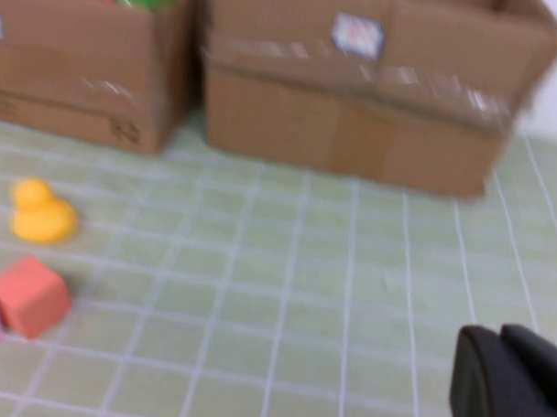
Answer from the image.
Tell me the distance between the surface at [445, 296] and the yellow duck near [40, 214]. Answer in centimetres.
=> 32.3
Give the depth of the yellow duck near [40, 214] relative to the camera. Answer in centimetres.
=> 43.1
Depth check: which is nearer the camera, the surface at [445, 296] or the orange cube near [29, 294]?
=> orange cube near [29, 294]
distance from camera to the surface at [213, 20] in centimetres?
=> 46.8
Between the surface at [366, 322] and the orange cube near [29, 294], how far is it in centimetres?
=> 23.3
